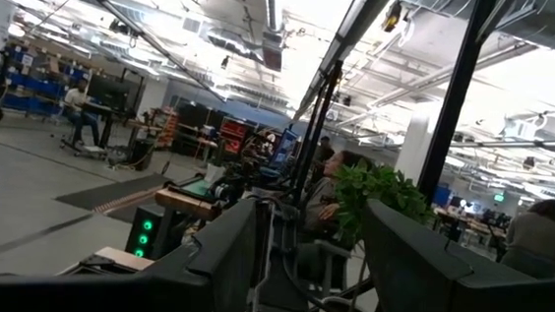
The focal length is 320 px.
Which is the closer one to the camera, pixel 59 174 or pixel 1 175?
pixel 1 175

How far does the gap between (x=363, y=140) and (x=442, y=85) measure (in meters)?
1.664

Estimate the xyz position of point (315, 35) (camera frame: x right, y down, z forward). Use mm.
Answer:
(529, -1668, 4428)

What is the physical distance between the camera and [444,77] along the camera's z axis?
167.64 inches

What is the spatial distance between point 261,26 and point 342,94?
1.827 metres

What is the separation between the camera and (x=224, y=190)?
1905 mm

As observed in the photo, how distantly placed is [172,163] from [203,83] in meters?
1.611

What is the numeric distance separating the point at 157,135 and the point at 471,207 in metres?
5.536

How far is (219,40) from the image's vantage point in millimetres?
5463

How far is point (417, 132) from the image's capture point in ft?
15.699

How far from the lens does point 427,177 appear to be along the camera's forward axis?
0.716 meters

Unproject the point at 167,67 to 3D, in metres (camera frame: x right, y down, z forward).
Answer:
(-2.043, -1.651, 6.013)

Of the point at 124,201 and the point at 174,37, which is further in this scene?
the point at 174,37

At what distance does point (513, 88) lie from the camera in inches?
150.32

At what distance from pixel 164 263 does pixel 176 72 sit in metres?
6.460

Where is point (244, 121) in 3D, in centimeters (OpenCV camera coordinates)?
(-59.4, -62.3, 582.2)

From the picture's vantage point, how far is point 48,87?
530.4 centimetres

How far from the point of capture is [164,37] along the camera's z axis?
5948mm

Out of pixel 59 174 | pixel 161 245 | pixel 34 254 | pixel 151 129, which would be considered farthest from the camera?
pixel 151 129

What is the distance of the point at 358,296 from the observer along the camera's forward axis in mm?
738

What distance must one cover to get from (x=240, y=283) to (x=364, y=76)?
18.065 ft

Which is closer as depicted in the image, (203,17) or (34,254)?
(34,254)

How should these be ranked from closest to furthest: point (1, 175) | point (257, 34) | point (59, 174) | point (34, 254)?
point (34, 254)
point (1, 175)
point (59, 174)
point (257, 34)
